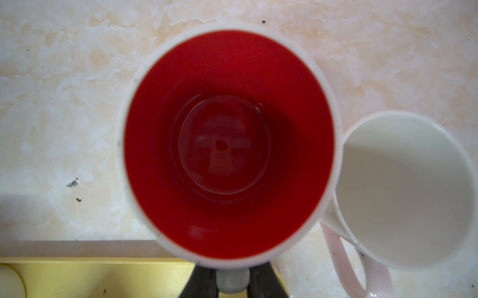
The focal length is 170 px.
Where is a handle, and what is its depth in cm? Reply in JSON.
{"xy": [377, 273], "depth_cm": 10.0}
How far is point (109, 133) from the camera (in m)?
0.20
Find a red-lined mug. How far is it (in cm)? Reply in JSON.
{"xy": [229, 143], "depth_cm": 13.2}
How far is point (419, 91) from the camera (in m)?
0.20
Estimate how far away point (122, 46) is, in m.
0.21
